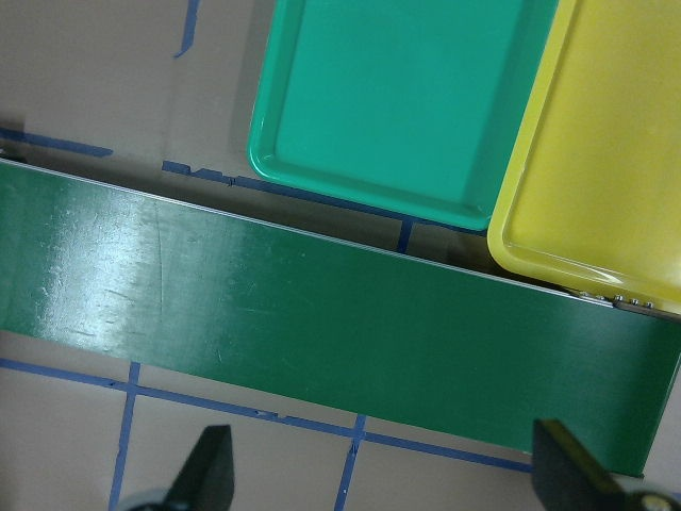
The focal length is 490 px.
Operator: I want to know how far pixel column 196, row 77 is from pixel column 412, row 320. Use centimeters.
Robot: 30.7
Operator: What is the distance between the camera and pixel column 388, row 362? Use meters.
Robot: 0.441
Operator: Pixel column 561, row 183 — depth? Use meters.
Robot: 0.482
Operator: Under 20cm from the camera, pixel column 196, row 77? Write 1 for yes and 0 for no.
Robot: 0
